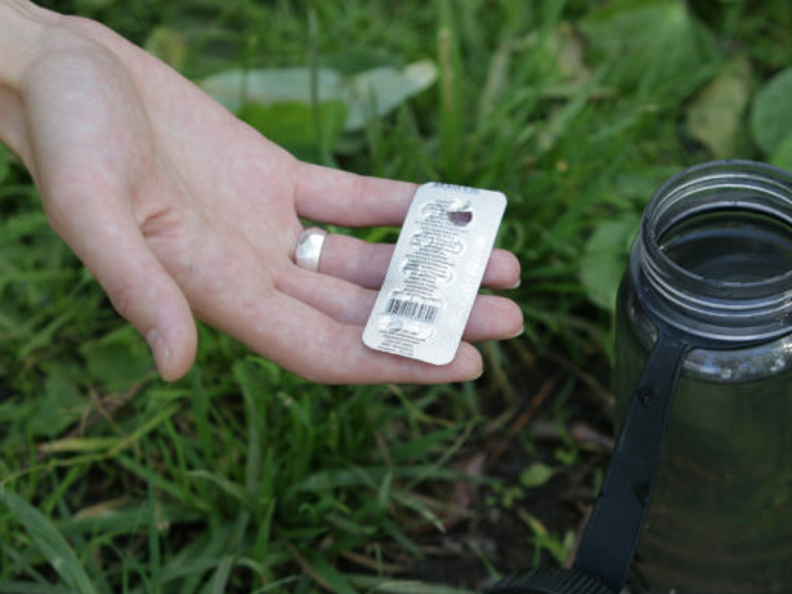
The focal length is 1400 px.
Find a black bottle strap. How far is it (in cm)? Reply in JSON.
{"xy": [631, 468], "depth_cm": 48.4}
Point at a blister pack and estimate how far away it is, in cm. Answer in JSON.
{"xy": [435, 272], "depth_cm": 55.1}
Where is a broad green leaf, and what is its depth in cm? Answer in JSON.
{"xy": [329, 89], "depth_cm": 77.5}
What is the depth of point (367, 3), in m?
0.861
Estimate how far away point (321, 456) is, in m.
0.609
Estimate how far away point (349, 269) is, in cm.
58.3
